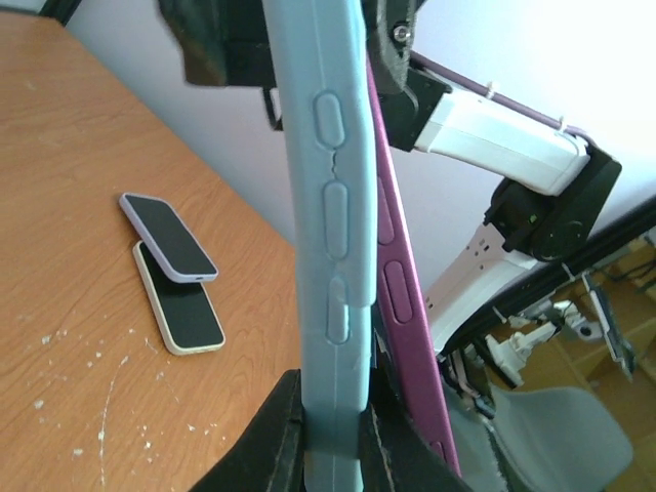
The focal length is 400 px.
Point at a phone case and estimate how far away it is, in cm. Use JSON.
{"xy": [318, 36], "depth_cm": 5.1}
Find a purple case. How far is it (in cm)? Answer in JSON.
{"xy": [402, 306], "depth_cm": 8.3}
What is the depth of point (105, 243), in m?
0.45
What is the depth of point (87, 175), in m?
0.49
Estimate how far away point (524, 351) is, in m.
1.45
